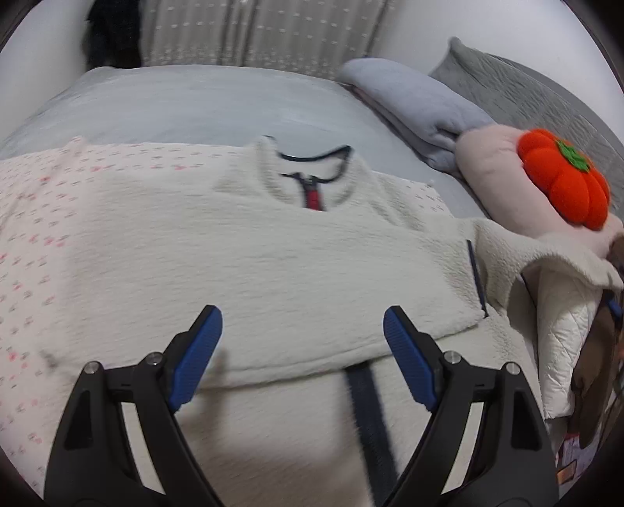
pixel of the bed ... <195, 105>
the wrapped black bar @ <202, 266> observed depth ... No wrapped black bar visible
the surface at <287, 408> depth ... 134 millimetres
